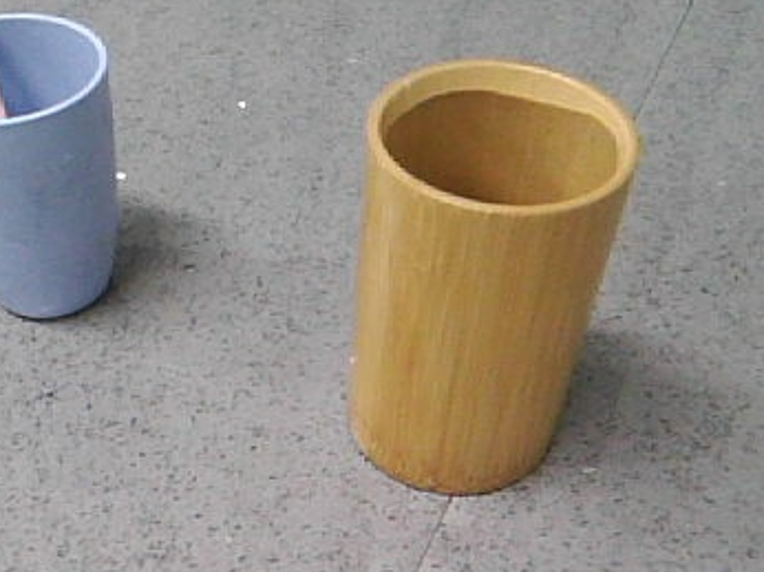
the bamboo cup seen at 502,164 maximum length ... 14.7 centimeters
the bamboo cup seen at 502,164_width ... 7.6 centimeters
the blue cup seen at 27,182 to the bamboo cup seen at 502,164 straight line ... 17.2 centimeters
